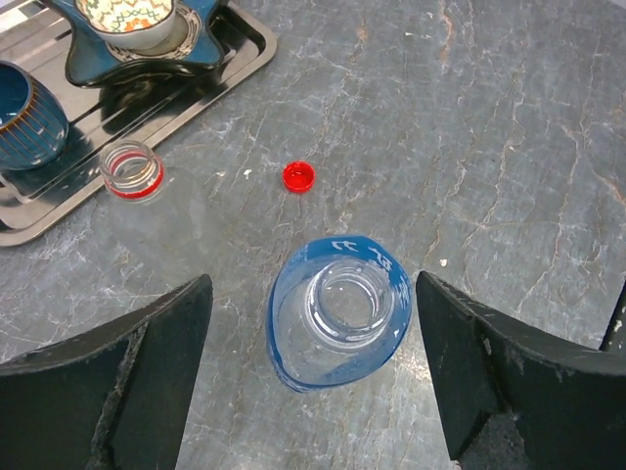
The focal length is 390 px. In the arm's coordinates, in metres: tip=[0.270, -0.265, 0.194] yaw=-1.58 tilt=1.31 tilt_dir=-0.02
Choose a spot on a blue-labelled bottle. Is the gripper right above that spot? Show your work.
Blue-labelled bottle: at (337, 323)
Spot straight below the gripper: (314, 284)
Gap right in the image ~ 0.007 m
Gap up in the image ~ -0.017 m
Image right, in the arm's axes = (cos(yaw), sin(yaw)) = (cos(-1.58), sin(-1.58)) = (-0.009, -1.000)
Image up, in the arm's axes = (-sin(yaw), cos(yaw)) = (1.000, -0.009)
Move = gap right * image right + gap up * image up = 0.007 * (-0.009, -1.000) + (-0.017) * (1.000, -0.009) = (-0.017, -0.007) m
New position = tip + move = (0.270, -0.265) + (-0.017, -0.007) = (0.253, -0.272) m
Length of the move = sqrt((-0.017)**2 + (-0.007)**2) = 0.018 m
Lined up (within 0.02 m)? 0.018 < 0.02, so yes
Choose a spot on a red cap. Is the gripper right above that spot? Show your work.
Red cap: at (299, 176)
Spot straight below the gripper: (314, 284)
Gap right in the image ~ -0.011 m
Gap up in the image ~ 0.161 m
Image right, in the arm's axes = (cos(yaw), sin(yaw)) = (cos(-1.58), sin(-1.58)) = (-0.009, -1.000)
Image up, in the arm's axes = (-sin(yaw), cos(yaw)) = (1.000, -0.009)
Move = gap right * image right + gap up * image up = -0.011 * (-0.009, -1.000) + 0.161 * (1.000, -0.009) = (0.161, 0.010) m
New position = tip + move = (0.270, -0.265) + (0.161, 0.010) = (0.431, -0.255) m
Length of the move = sqrt(0.161**2 + 0.010**2) = 0.161 m
Lined up (within 0.02 m)? 0.161 >= 0.02, so no
